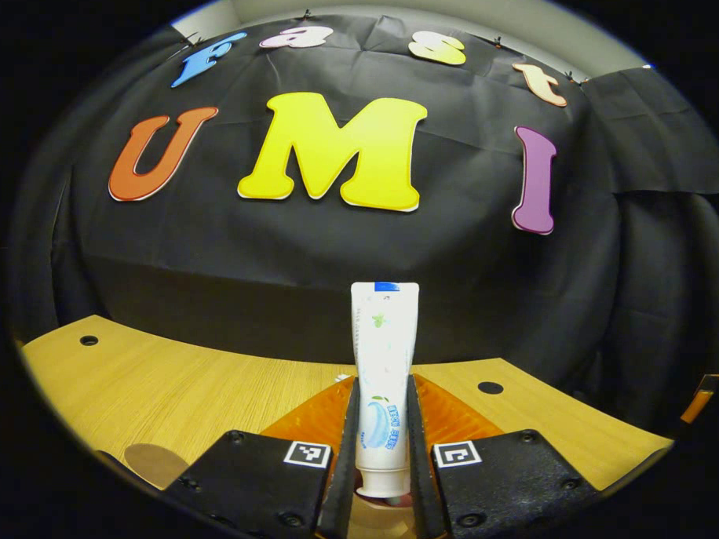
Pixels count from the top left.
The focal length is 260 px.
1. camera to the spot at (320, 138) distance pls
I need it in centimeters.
44.2 centimeters
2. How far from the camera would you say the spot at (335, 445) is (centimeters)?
6.7 centimeters
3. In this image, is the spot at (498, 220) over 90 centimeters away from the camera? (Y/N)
N
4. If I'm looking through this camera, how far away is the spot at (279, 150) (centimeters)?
43.5 centimeters
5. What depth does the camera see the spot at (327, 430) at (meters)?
0.079 meters
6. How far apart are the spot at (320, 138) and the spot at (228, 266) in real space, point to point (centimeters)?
33.2 centimeters
